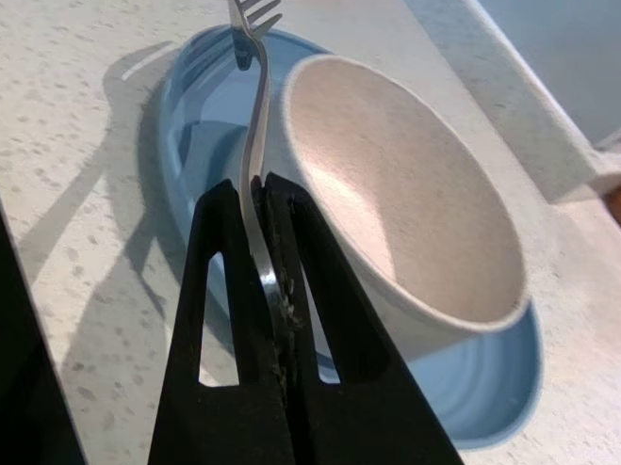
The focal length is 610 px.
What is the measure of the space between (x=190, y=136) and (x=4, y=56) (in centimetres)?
7.3

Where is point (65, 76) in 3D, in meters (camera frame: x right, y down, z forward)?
(-0.092, -0.059, 0.215)

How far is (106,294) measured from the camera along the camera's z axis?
0.173 metres

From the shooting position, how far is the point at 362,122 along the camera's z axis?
26.7 cm

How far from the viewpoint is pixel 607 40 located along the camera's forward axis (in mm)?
495

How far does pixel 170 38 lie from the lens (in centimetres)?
27.6

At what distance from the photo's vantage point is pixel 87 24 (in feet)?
0.793

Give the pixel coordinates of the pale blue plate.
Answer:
(479,388)

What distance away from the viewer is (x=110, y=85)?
0.751 feet

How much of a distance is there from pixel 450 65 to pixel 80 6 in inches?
13.96

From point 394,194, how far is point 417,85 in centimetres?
19.5

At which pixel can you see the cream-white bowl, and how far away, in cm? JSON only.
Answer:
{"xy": [403, 199], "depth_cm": 28.0}

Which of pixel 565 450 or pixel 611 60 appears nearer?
pixel 565 450

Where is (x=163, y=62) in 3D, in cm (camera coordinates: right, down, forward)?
(-6.5, -7.5, 26.1)

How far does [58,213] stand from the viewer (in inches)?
7.02

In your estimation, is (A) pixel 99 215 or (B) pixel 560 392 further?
(B) pixel 560 392

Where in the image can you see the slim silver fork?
(253,31)

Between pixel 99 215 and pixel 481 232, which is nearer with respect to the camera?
pixel 99 215

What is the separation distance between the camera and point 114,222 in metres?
0.191

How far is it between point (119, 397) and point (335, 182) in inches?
5.85
